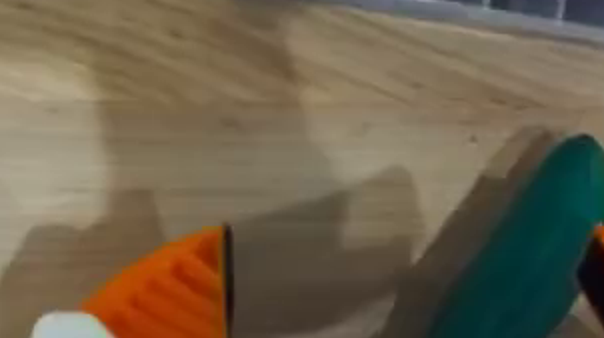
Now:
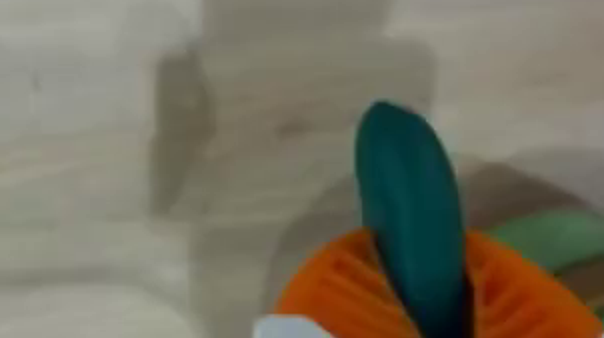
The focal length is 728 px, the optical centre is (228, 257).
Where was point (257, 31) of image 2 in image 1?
[401, 239]
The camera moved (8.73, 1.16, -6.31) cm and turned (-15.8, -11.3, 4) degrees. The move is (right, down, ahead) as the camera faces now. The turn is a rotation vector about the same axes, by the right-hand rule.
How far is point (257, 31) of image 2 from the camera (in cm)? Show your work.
In image 1: (401, 239)
Lens distortion: small
With the camera's turn undone = (401, 239) rotated by (15.8, 11.3, -4) degrees = (567, 2)
Parallax in x = 567 - 257 = 310 px
Pixels from centre = 567 - 228 = 339 px
Depth = (focal length * move right - pixels from centre * move ahead) / parallax = (728 * 8.73 - 339 * (-6.31)) / 310 = (6355.44 - (-2139.09)) / 310 = 8494.53 / 310 = 27.4 cm
